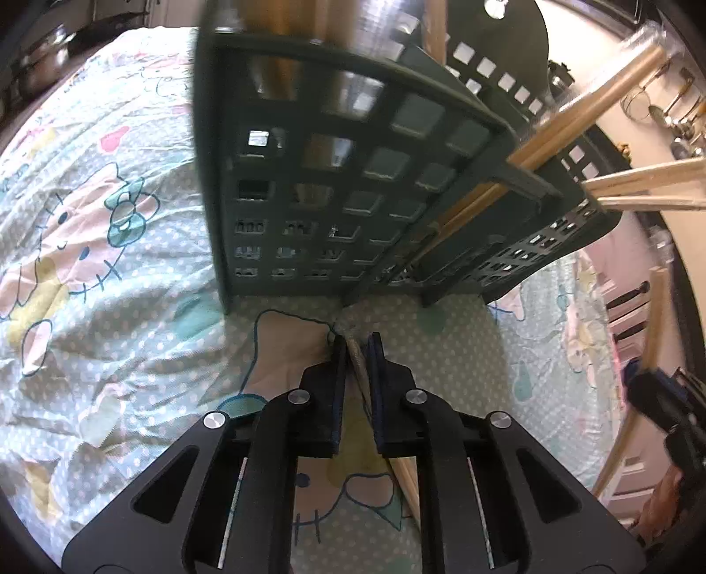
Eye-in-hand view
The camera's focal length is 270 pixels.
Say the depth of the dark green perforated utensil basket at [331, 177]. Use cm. Somewhere near 5.8 cm.
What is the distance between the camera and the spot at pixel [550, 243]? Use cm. 11.1 cm or so.
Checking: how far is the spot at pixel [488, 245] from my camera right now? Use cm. About 10.6 cm.
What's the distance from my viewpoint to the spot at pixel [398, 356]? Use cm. 12.9 cm, roughly.
